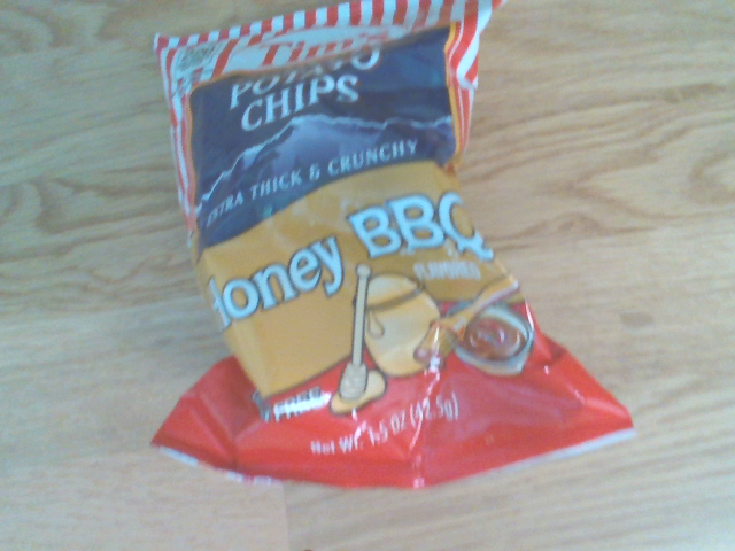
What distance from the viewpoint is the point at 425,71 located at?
20.9 cm

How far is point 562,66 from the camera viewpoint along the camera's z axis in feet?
0.882

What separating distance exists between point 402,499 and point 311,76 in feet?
0.485

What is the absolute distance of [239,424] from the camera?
0.191 m

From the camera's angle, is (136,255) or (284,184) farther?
(136,255)

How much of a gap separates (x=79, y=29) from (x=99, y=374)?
0.136 meters

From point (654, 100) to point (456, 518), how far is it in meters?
0.172

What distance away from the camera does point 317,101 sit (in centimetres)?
20.7

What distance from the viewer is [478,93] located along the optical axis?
0.268m

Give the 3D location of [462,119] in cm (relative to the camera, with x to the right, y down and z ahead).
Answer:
(2.9, -4.8, 21.0)

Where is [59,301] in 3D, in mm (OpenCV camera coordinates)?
(-114, 9, 261)

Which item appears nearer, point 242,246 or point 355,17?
point 242,246

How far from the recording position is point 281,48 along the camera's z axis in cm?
24.3

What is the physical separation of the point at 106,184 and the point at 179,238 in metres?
0.036

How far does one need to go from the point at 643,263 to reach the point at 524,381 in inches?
3.97

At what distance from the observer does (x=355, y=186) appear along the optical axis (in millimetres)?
194

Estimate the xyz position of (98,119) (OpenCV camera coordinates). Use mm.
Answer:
(-104, -61, 271)

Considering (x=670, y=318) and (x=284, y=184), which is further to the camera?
(x=670, y=318)

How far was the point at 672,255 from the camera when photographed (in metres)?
0.257

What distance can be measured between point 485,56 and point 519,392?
14.6 centimetres

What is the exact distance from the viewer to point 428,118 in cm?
20.2
